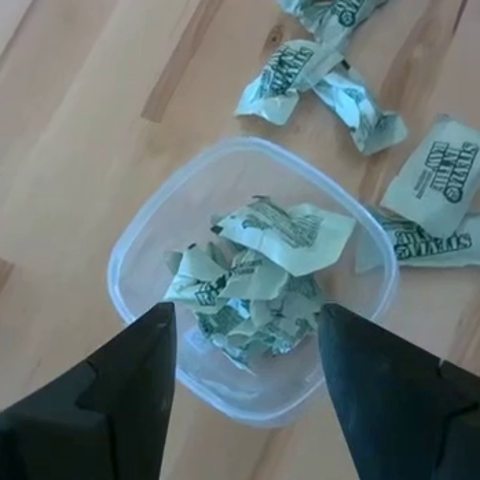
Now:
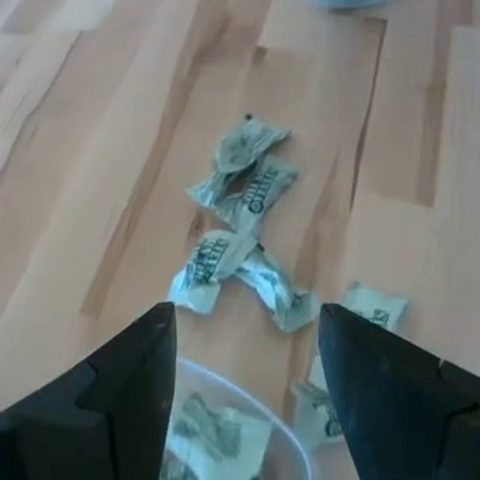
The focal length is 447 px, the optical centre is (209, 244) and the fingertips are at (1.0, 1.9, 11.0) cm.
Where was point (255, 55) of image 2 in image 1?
out of view
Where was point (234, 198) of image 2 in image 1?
[323, 6]
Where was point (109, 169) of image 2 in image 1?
out of view
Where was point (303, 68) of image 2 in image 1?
out of view
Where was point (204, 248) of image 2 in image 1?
[285, 55]
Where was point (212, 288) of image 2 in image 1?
[289, 99]
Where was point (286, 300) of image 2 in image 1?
[371, 117]
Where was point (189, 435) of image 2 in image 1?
[261, 226]
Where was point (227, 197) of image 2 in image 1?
[315, 4]
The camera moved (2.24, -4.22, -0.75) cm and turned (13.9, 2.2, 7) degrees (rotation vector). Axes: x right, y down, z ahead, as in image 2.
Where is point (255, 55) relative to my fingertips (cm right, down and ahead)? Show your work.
Same point in image 1: out of view, so can't triangulate
Estimated depth ≈ 32.0 cm
Right of the camera = (x − centre x) × depth ÷ focal length = (255 − 209) × 32.0 ÷ 447 = 3.3 cm
Down from the camera = (y − centre y) × depth ÷ focal length = (55 − 244) × 32.0 ÷ 447 = -13.5 cm
From the fingertips = (right, down, depth) − fingertips = (3.3, -13.5, 32.0) − (1.0, 1.9, 11.0) = (2.3, -15.4, 21.0) cm
Would closing now pinch that exact spot? no
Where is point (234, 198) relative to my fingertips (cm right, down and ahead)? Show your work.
Same point in image 1: (323, 6)
Lens distortion: small
Corrected for the turn = (323, 6) rotated by (-13.9, -2.2, -7) degrees = (275, 123)
Disparity in y = 123 − 198 = -75 px
Pixels from centre = 123 − 244 = -121 px
Depth = (focal length × move down − pixels from centre × move ahead) ÷ disparity = (447 × (-4.22) − (-121) × (-0.75)) ÷ (-75) = (-1886.34 − 90.75) ÷ (-75) = -1977.09 ÷ (-75) = 26.4 cm
Right of the camera = (x − centre x) × depth ÷ focal length = (234 − 209) × 26.4 ÷ 447 = 1.5 cm
Down from the camera = (y − centre y) × depth ÷ focal length = (198 − 244) × 26.4 ÷ 447 = -2.7 cm
From the fingertips = (right, down, depth) − fingertips = (1.5, -2.7, 26.4) − (1.0, 1.9, 11.0) = (0.5, -4.6, 15.4) cm
Would closing now pinch that exact spot? no
